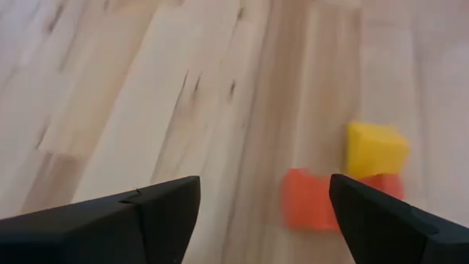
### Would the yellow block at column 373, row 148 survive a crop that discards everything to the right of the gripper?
no

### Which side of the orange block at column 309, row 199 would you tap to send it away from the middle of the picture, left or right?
left

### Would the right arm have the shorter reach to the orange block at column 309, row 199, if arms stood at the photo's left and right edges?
yes

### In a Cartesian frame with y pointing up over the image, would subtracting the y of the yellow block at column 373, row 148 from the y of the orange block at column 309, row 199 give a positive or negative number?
negative

